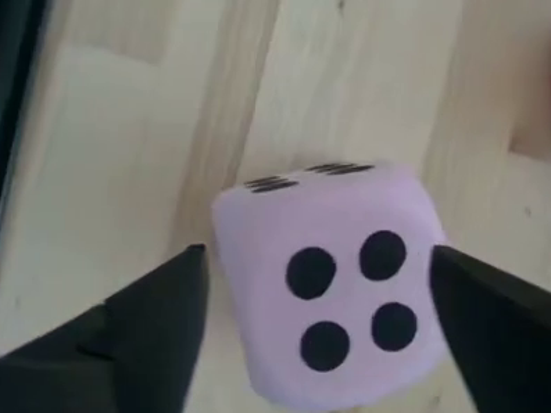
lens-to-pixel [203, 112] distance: 21.3 cm
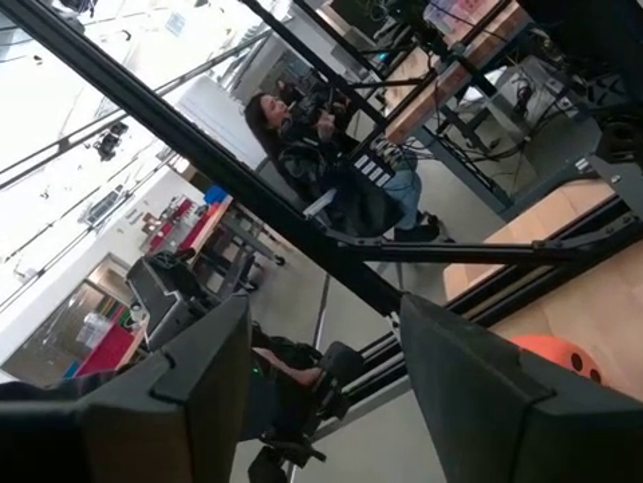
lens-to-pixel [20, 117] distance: 300.7 cm
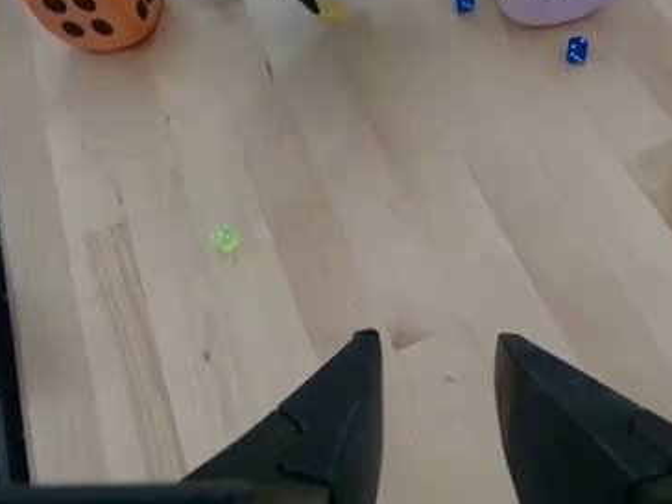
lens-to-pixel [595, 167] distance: 38.5 cm
